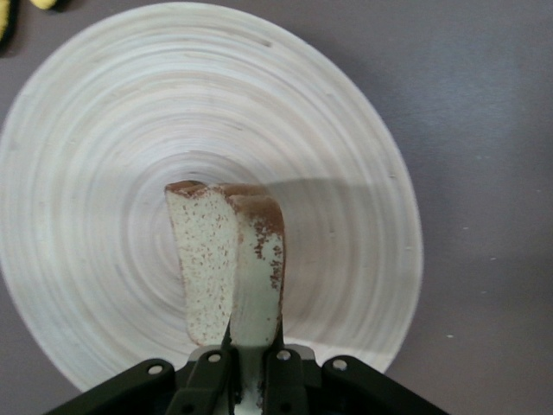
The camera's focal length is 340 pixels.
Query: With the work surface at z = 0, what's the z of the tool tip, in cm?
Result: around 9.4 cm
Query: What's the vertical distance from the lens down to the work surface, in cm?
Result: around 23.9 cm
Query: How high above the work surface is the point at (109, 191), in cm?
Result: around 1.9 cm
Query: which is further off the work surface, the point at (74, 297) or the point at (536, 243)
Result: the point at (74, 297)
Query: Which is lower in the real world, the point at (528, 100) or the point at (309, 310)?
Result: the point at (528, 100)
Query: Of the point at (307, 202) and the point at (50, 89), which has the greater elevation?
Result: the point at (50, 89)
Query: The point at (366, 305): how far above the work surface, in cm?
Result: around 3.2 cm
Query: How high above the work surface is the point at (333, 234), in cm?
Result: around 2.1 cm
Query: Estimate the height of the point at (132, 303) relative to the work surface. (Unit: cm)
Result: around 1.8 cm
